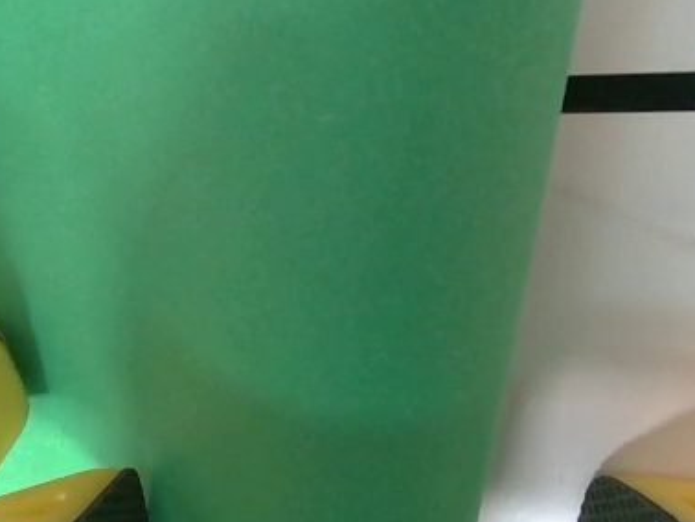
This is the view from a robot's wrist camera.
[request] checking depth order, the spot at (111, 429) or the paper at (267, 155) nearer the camera?
[reply] From the camera's viewpoint, the closer of the spot at (111, 429) and the paper at (267, 155) is the paper at (267, 155).
[request] Is the spot at (278, 48) in excess of 0.04 meters from the lens?
[reply] yes
[request] What distance is there between the spot at (160, 195) and the paper at (267, 155)?
[reply] The vector from the spot at (160, 195) to the paper at (267, 155) has a length of 0.016 meters.
[request] I'm wondering how far the spot at (205, 170) is from the spot at (596, 478).
[reply] From the spot at (596, 478) to the spot at (205, 170) it is 0.060 meters.
[request] Check whether the distance from the camera to the spot at (596, 478) exceeds 0.04 meters.
[reply] yes
[request] What's the distance between the spot at (111, 429) and the spot at (513, 328)?
[reply] A straight line from the spot at (111, 429) to the spot at (513, 328) would be 0.058 meters long.
[request] Find the distance between the spot at (664, 368) and the spot at (278, 48).
[reply] The distance of the spot at (664, 368) from the spot at (278, 48) is about 0.055 meters.
